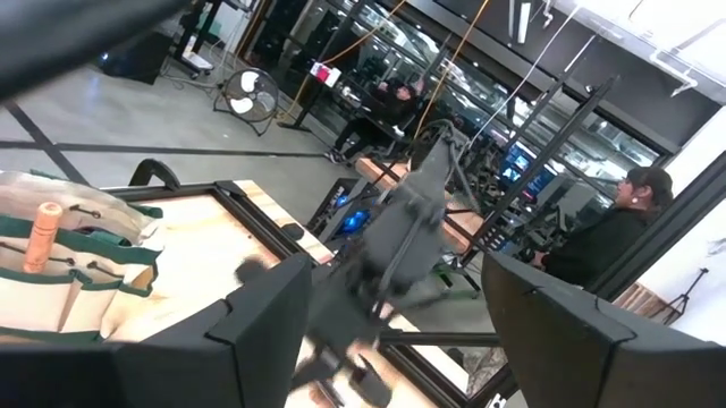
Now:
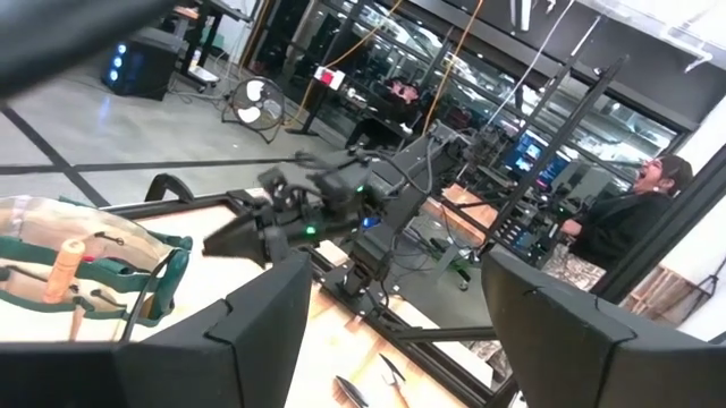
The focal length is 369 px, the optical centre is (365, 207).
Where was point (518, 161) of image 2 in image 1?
[507, 171]
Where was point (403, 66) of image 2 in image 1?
[399, 68]
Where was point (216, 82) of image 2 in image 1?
[210, 69]
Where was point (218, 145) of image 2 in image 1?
[208, 134]
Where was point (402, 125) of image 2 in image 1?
[394, 127]
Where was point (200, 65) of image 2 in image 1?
[194, 51]
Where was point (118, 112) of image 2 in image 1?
[107, 93]
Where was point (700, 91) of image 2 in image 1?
[684, 115]
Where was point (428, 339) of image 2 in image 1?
[407, 342]
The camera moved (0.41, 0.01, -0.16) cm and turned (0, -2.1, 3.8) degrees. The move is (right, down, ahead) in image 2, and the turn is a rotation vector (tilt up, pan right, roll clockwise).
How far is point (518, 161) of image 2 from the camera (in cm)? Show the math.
Match in image 1: (507, 171)
Lens distortion: small
With the camera's turn undone = (507, 171) rotated by (0, 2.1, -3.8) degrees = (520, 161)
Shift in x = 520 - 518 = 2 px, too small to triangulate
Depth by eye ≈ 298.8 cm
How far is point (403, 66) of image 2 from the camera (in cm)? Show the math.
Match in image 1: (399, 68)
Lens distortion: small
With the camera's turn undone = (399, 68) rotated by (0, 2.1, -3.8) degrees = (403, 65)
Shift in y = 65 - 66 = -1 px, too small to triangulate
Depth by eye ≈ 415.0 cm
